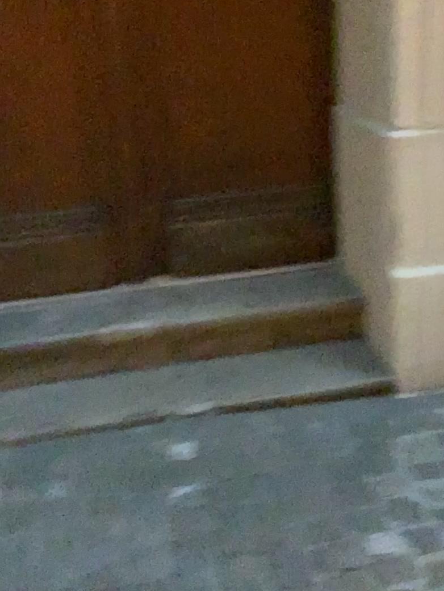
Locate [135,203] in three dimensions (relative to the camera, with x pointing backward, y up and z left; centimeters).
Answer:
(-296, 30, 28)

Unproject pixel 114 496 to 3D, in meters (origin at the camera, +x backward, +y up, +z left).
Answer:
(-2.28, -0.49, 0.26)

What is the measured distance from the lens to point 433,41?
2.38 meters

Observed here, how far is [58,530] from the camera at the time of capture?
2.17 metres

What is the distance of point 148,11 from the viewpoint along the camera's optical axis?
2.74 m

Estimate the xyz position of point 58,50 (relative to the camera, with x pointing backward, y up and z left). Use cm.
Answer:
(-274, 75, 50)

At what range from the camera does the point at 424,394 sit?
270 cm

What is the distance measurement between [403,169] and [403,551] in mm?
1021

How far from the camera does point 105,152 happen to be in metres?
2.88

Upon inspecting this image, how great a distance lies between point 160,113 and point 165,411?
0.94 m

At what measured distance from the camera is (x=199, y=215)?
3001 millimetres

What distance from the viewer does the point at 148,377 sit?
2.77 metres

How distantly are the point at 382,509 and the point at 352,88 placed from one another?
1245 millimetres

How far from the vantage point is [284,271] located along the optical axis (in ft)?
10.0

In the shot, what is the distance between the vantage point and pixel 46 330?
2.81m
